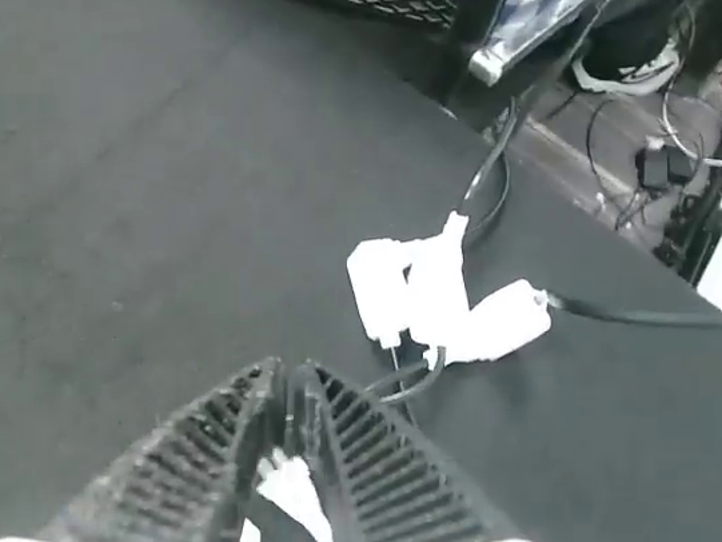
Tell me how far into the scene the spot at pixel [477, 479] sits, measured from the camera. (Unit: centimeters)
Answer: The spot at pixel [477, 479] sits about 31.7 cm away.
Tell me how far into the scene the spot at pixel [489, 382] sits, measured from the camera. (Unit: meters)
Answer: 0.339 m or so.
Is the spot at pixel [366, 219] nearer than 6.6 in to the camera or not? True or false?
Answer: False
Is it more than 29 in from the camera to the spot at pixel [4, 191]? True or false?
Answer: False
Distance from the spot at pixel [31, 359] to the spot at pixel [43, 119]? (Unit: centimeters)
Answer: Just about 14.6 cm.
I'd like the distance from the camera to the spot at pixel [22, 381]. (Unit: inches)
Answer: 11.5 in, roughly.
